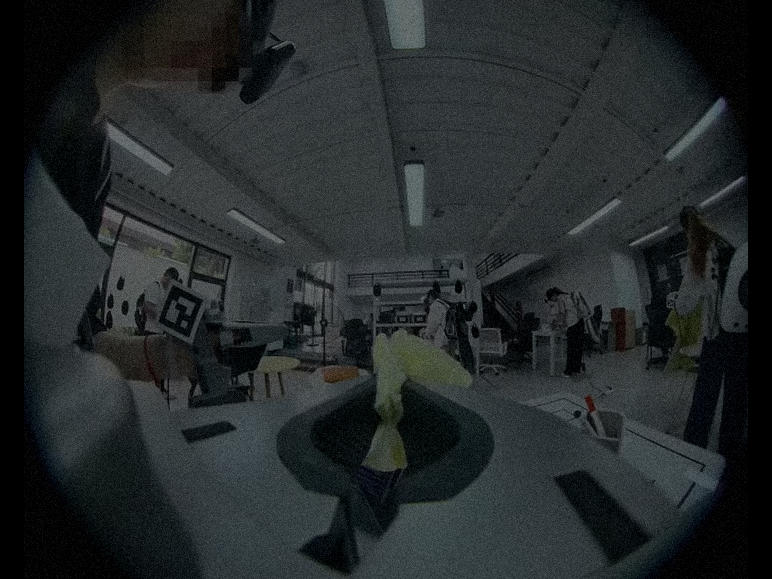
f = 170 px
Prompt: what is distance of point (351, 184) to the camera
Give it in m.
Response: Looks like 2.10 m.

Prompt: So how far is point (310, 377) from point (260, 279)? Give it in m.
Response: Best guess: 3.40 m.

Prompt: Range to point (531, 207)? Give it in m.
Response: Estimated at 2.26 m.

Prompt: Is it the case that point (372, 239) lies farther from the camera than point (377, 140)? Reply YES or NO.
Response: YES.

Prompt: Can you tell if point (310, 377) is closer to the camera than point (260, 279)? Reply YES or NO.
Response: YES.

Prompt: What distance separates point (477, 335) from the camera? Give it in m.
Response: About 2.86 m from the camera.

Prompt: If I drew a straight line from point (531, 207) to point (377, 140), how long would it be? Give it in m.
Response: That's roughly 2.68 m.

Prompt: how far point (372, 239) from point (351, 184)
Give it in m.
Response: About 1.65 m apart.

